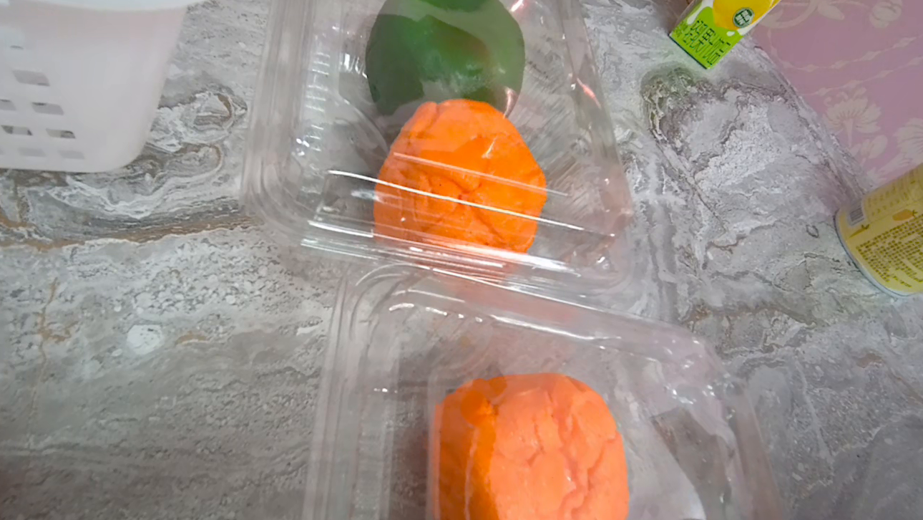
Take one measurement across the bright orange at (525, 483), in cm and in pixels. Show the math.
Real size ≈ 5.8 cm
Endpoints: (433, 488), (626, 478)
Size in the image = √((626 - 433)² + (488 - 478)²) = 193 px
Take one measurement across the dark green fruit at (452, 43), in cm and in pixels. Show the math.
Real size ≈ 7.0 cm
Endpoints: (366, 46), (523, 41)
Size in the image = √((523 - 366)² + (46 - 41)²) = 157 px
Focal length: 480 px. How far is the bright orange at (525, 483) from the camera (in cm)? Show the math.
Depth = focal length × real size / size in the image = 480 × 5.8 / 193 = 14.4 cm
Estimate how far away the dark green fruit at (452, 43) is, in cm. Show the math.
Depth = focal length × real size / size in the image = 480 × 7.0 / 157 = 21.4 cm
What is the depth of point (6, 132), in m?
0.140
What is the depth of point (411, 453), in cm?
17.6
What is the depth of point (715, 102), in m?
0.385
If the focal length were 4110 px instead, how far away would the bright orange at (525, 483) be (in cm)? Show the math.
Depth = focal length × real size / size in the image = 4110 × 5.8 / 193 = 123.5 cm
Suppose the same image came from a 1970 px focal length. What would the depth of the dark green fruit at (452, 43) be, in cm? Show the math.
Depth = focal length × real size / size in the image = 1970 × 7.0 / 157 = 87.8 cm
